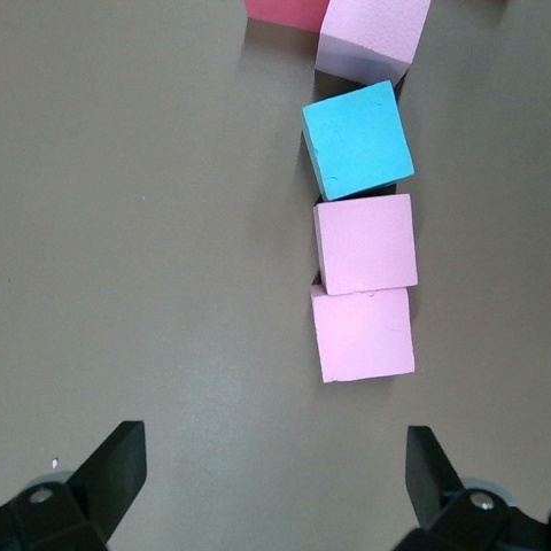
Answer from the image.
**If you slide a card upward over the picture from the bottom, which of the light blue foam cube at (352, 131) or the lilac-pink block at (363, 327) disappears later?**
the light blue foam cube

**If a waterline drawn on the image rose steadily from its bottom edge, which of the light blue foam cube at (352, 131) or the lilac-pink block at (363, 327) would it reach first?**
the lilac-pink block

